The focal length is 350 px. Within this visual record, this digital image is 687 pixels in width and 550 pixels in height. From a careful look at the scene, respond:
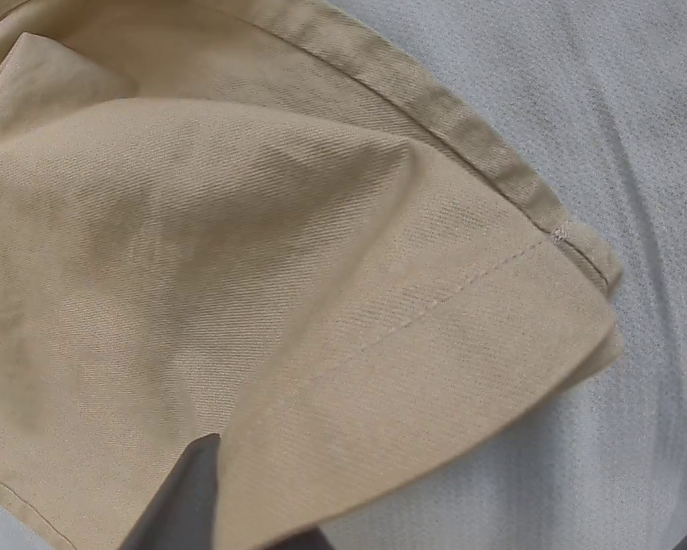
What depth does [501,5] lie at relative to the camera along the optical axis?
86 mm

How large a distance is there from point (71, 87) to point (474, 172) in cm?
13.4

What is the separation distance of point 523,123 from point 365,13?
0.05m

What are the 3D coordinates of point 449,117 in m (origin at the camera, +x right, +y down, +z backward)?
(0.030, -0.040, -0.090)

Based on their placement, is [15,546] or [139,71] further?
[15,546]

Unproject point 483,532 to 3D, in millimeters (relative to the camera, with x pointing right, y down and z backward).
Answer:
(46, 73, -91)

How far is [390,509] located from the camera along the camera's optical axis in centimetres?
9.7

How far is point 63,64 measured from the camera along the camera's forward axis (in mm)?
86

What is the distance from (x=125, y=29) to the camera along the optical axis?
0.10 meters

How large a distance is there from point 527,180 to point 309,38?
2.79 inches

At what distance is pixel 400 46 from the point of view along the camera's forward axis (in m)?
0.09

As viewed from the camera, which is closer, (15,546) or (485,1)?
(485,1)

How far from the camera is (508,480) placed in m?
0.09

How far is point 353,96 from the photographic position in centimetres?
9.5

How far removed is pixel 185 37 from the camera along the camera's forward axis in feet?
0.32

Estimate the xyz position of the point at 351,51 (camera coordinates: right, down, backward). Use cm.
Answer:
(0.6, -6.3, -9.1)

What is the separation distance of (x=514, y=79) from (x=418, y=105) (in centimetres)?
2.7

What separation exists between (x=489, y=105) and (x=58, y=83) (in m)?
0.14

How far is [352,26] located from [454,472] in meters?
0.13

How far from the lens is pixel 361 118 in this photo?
0.10 metres

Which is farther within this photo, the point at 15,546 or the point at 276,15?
the point at 15,546
